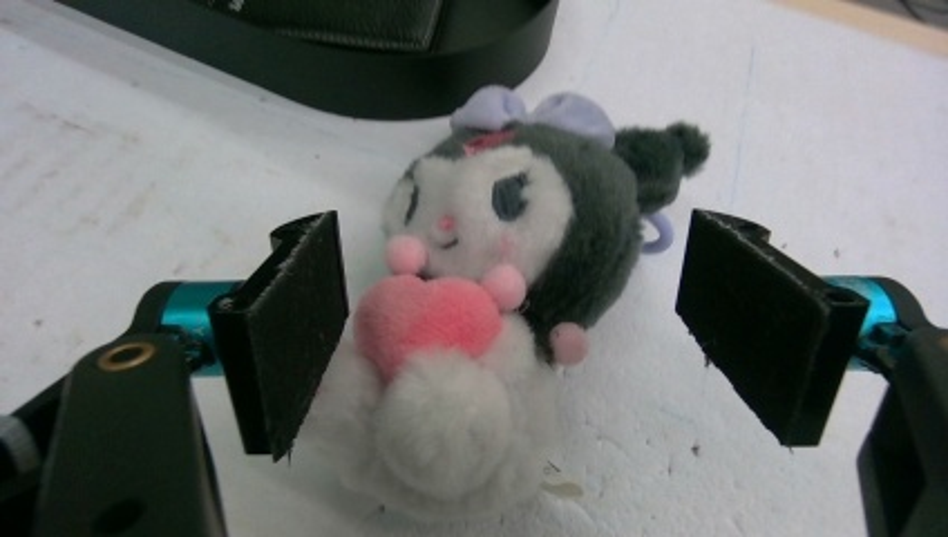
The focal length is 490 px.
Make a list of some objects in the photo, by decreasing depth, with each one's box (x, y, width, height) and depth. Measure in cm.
- black round tray: [58, 0, 499, 119], 22.0 cm
- plush toy: [313, 87, 396, 432], 10.6 cm

